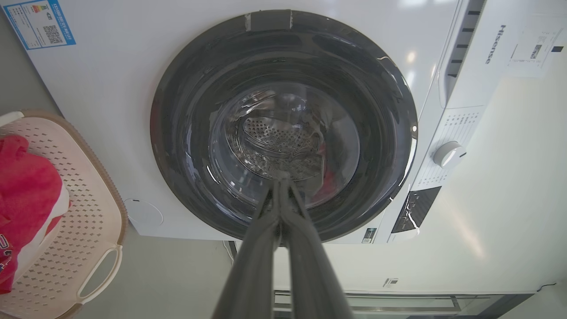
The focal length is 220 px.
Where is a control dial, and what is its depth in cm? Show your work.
Location: (449, 154)
Endpoints: (440, 166), (458, 143)
Apparent size = sqrt((458 - 440)^2 + (166 - 143)^2) = 29 px
Physical size: about 5.3 cm
Depth = focal length * physical size / apparent size = 220 * 5.3 / 29 = 40.2 cm
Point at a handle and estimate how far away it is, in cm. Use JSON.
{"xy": [81, 299], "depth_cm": 33.3}
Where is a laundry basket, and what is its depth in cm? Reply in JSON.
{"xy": [46, 297], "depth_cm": 32.0}
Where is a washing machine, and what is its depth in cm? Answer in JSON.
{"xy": [221, 94], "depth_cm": 35.8}
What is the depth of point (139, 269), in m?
0.631
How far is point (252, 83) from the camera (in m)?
0.350
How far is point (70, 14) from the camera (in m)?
0.307
